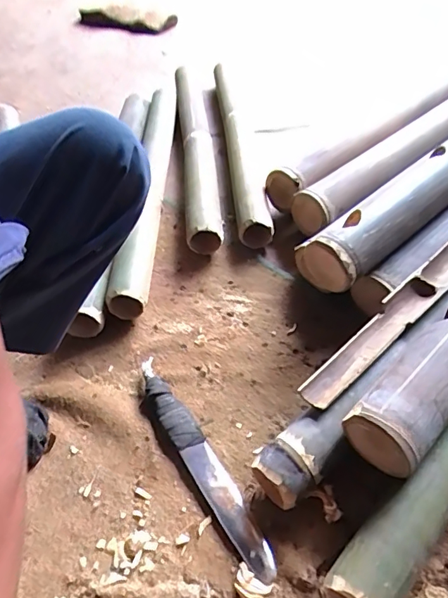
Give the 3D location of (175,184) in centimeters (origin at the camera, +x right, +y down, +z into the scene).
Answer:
(-9.0, -21.4, 87.2)

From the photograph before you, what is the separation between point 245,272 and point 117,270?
7.55 inches

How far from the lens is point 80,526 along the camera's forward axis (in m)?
0.491

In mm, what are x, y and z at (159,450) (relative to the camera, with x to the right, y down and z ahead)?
(-73, 172, 534)

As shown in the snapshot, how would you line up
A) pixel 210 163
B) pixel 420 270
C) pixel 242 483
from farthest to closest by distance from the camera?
pixel 210 163
pixel 420 270
pixel 242 483

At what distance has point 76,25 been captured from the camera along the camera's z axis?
147.6cm

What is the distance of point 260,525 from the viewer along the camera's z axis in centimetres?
47.7

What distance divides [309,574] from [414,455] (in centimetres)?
15.0

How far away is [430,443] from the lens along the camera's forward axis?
0.435 metres

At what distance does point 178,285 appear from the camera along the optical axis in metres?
0.710

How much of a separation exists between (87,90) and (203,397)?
93.0 cm

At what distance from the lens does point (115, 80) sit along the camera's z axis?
47.28 inches

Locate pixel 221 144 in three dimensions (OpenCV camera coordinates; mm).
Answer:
(-4, -298, 905)

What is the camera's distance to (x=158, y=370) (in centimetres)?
61.4

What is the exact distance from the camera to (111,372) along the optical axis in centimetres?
61.6

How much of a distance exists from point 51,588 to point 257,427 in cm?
26.3

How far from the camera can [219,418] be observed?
0.559m

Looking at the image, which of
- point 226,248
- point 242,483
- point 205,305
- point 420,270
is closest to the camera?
point 242,483

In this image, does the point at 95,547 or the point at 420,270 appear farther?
the point at 420,270

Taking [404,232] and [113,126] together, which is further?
[404,232]

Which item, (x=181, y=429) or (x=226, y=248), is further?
(x=226, y=248)

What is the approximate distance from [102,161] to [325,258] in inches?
11.85

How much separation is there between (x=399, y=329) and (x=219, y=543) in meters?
0.306
